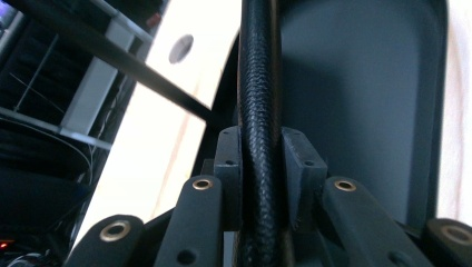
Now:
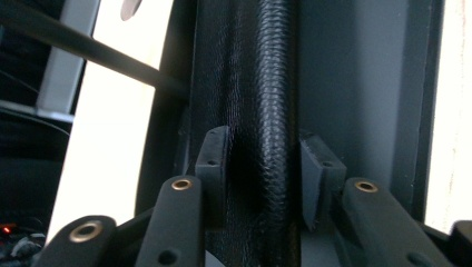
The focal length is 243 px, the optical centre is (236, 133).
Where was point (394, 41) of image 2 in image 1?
[406, 107]
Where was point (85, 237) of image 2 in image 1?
on the gripper
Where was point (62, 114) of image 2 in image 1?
[83, 134]
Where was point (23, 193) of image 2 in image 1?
[29, 208]
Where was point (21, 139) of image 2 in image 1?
[38, 155]
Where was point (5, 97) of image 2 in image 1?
[34, 114]
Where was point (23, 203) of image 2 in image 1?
[27, 219]
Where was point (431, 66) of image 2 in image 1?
[435, 128]
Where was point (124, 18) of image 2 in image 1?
[171, 61]
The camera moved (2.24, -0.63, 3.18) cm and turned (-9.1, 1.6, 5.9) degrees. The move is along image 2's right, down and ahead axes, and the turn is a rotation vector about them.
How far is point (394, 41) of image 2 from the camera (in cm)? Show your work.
Same point in image 1: (406, 107)
Lens distortion: small
Corrected for the turn = (406, 107) rotated by (9.1, -1.6, -5.9) degrees = (396, 50)
Parallax in y = 50 - 41 = 9 px, too small to triangulate
Depth ~ 11.8 cm
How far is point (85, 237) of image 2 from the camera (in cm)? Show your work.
Same point in image 1: it moves with the camera, so can't triangulate
Depth ~ 5.5 cm
